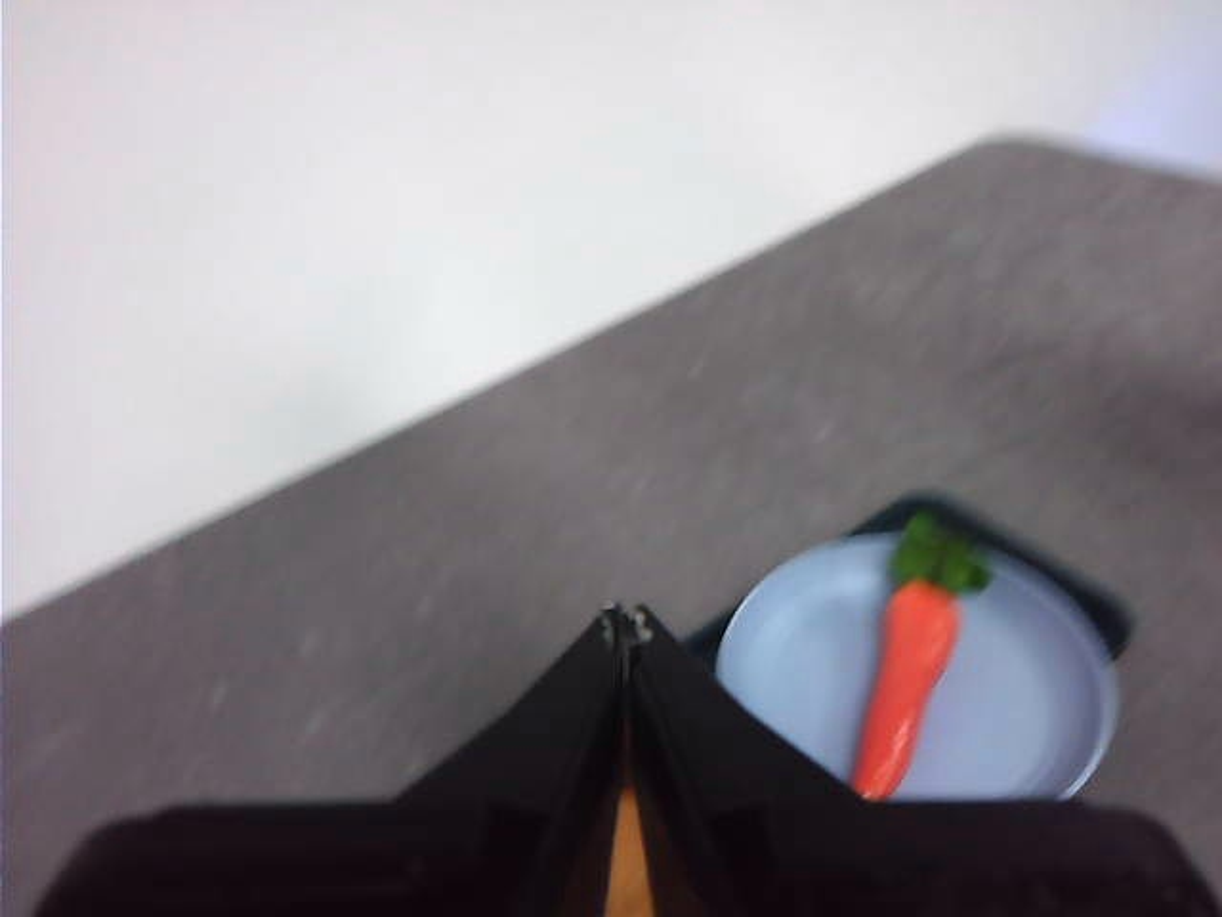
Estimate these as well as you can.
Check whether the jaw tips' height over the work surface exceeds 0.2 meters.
Yes.

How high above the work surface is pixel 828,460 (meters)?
It's 0.000 meters up.

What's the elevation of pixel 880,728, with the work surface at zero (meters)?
It's 0.018 meters up.

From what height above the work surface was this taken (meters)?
The camera is at 0.446 meters.

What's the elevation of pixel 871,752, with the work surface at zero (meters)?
Its height is 0.016 meters.

